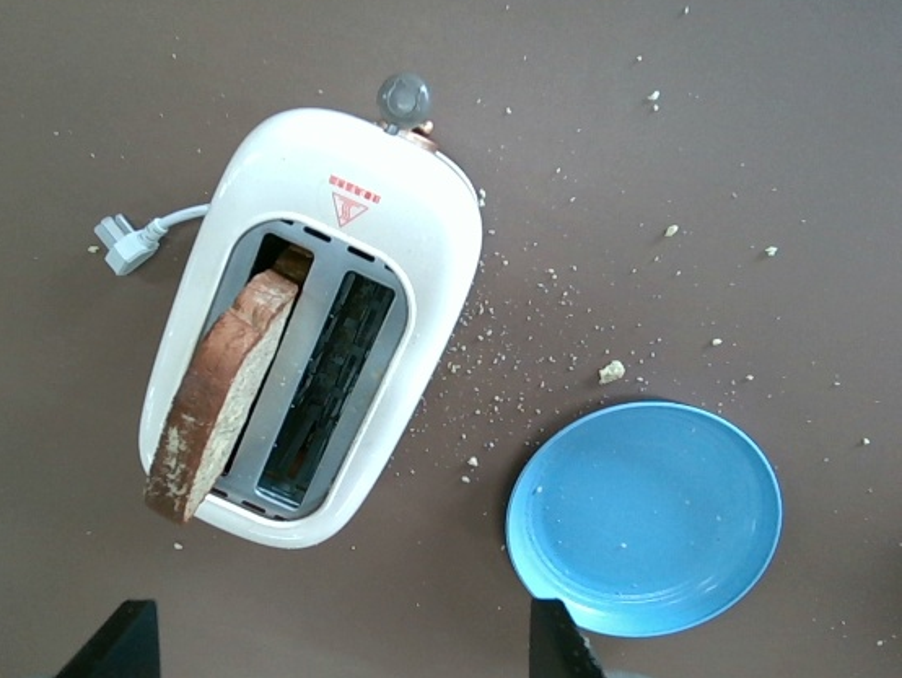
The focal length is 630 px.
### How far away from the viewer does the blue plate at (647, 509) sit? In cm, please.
The blue plate sits about 48.0 cm away.

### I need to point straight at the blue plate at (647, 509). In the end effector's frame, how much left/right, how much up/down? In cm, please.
You'd move 20.9 cm right and 6.9 cm down.

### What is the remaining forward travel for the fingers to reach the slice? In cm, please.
Roughly 8.1 cm ahead of the tips.

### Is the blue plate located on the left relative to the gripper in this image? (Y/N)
N

